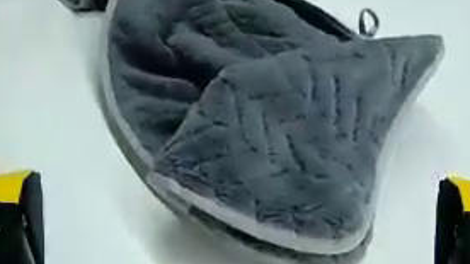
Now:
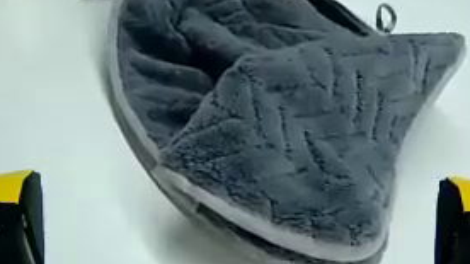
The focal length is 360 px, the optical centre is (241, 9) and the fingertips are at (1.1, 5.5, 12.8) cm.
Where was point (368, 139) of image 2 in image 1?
[349, 140]
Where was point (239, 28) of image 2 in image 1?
[224, 39]
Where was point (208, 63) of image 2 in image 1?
[196, 74]
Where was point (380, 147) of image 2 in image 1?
[361, 147]
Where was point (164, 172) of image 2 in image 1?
[157, 178]
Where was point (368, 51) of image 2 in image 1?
[345, 57]
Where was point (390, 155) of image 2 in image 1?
[372, 155]
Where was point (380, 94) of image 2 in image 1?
[359, 97]
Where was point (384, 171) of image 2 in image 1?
[364, 169]
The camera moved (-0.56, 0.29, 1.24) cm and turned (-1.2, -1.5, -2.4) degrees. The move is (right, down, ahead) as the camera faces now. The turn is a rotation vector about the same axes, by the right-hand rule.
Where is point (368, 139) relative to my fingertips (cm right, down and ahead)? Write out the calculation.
Match in image 1: (349, 140)
Lens distortion: too large to triangulate
Estimated depth ≈ 17.6 cm
Right of the camera ≈ 6.8 cm
Down from the camera ≈ 7.0 cm
From the fingertips = (right, down, depth) - fingertips = (6.8, 7.0, 17.6) - (1.1, 5.5, 12.8) = (5.7, 1.5, 4.8) cm
Between the fingers? no
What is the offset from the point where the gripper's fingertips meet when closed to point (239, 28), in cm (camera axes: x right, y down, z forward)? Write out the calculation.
Match in image 1: (224, 39)
Lens distortion: small
Without the rotation = (224, 39) rotated by (1.2, 1.5, 2.4) degrees = (232, 31)
Disparity in x = 232 - 239 = -7 px, too small to triangulate
Estimated depth ≈ 30.5 cm
Right of the camera = (x - centre x) * depth / focal length = (239 - 241) * 30.5 / 360 = -0.2 cm
Down from the camera = (y - centre y) * depth / focal length = (28 - 9) * 30.5 / 360 = 1.6 cm
From the fingertips = (right, down, depth) - fingertips = (-0.2, 1.6, 30.5) - (1.1, 5.5, 12.8) = (-1.3, -3.9, 17.7) cm
Between the fingers? no
